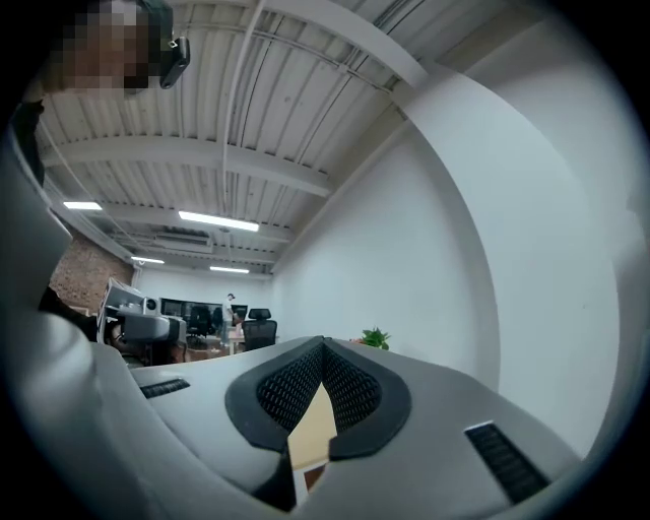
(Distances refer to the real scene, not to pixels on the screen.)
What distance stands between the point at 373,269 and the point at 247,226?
262.8cm

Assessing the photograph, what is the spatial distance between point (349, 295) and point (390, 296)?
2.473ft

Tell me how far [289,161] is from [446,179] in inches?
92.31

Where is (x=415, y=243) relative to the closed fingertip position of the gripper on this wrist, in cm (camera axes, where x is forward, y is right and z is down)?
(134.1, 96.1, -23.9)

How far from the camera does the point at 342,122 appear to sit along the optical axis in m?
1.763

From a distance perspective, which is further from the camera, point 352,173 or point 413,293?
point 352,173

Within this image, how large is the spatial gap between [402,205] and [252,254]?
5928mm

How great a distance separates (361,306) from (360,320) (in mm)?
207

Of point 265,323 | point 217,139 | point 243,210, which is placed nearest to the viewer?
point 217,139

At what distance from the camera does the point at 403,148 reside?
1.533m

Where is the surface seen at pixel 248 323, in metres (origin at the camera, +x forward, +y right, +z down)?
(2.817, -1.523, 1.264)

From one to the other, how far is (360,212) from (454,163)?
152.4 cm

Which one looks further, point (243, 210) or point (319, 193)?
point (243, 210)

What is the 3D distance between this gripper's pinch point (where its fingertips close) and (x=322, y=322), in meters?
3.100

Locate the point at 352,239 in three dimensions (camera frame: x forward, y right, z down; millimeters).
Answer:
(2380, 462, -346)

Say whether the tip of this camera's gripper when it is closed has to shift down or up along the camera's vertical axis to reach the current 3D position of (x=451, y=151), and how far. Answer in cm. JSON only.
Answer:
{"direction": "up", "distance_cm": 86.7}

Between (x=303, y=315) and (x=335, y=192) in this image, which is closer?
(x=335, y=192)

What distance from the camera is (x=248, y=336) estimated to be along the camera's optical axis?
2.744 metres

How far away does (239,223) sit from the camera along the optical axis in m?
2.881

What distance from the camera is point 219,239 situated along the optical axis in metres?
5.055

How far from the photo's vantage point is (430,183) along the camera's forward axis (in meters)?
1.276

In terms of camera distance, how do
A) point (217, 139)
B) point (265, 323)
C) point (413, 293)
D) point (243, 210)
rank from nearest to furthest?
point (413, 293)
point (217, 139)
point (265, 323)
point (243, 210)

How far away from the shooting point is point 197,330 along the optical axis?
5.299 metres

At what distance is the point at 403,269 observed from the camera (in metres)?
1.559

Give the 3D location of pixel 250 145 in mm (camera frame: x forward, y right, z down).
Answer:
(2035, -1199, -1894)

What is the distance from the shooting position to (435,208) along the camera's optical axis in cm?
125.0

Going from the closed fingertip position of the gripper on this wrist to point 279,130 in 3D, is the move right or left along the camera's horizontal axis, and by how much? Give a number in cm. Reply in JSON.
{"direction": "left", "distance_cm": 64.8}
